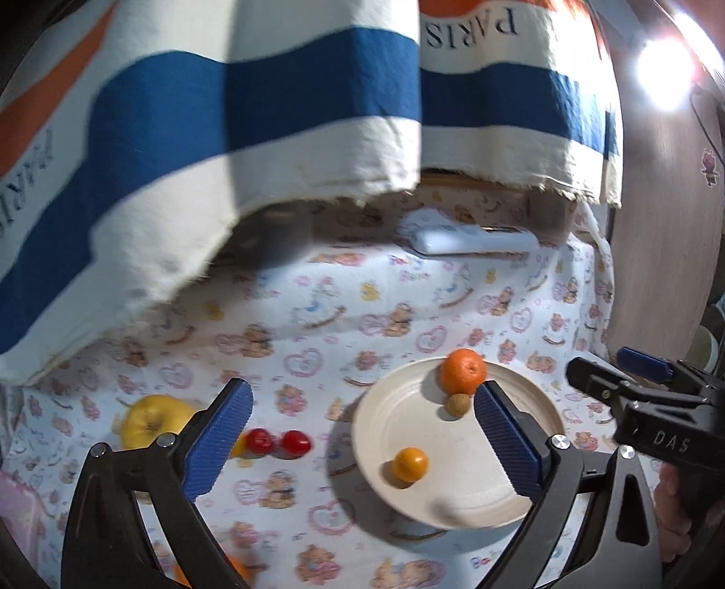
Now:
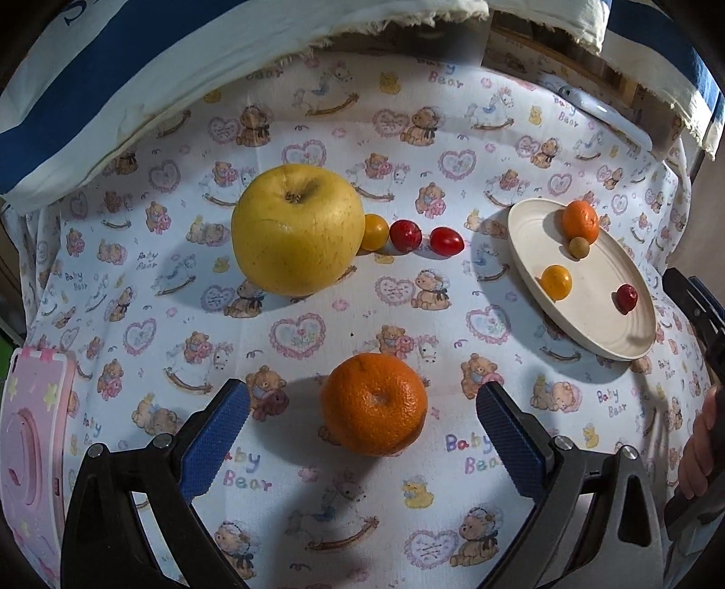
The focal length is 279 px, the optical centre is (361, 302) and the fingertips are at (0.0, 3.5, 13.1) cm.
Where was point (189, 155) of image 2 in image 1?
[100, 366]
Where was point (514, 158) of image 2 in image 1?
[363, 339]
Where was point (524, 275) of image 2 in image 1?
[363, 472]
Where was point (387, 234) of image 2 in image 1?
[245, 441]
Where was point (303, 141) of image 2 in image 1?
[170, 363]
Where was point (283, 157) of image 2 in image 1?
[162, 376]
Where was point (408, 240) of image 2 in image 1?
[259, 448]
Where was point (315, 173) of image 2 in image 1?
[165, 406]
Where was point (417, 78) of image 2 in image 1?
[234, 300]
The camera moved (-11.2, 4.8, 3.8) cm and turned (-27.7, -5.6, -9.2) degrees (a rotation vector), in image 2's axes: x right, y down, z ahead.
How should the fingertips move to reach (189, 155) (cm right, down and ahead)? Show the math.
In image 1: (100, 366)
Lens distortion: too large to triangulate
Depth by eye ≈ 17.8 cm
Right of the camera ≈ -14.5 cm
Down from the camera ≈ -12.4 cm
Offset = (right, down, depth) - fingertips = (-14.5, -12.4, 17.8) - (0.0, 3.5, 13.1) = (-14.5, -15.9, 4.7) cm
If I closed now, would that point be between the fingertips? no
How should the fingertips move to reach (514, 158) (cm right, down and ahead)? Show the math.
In image 1: (363, 339)
Lens distortion: too large to triangulate
Depth by eye ≈ 20.6 cm
Right of the camera ≈ 14.4 cm
Down from the camera ≈ -13.5 cm
Offset = (right, down, depth) - fingertips = (14.4, -13.5, 20.6) - (0.0, 3.5, 13.1) = (14.4, -17.0, 7.5) cm
If I closed now, would that point be between the fingertips? no
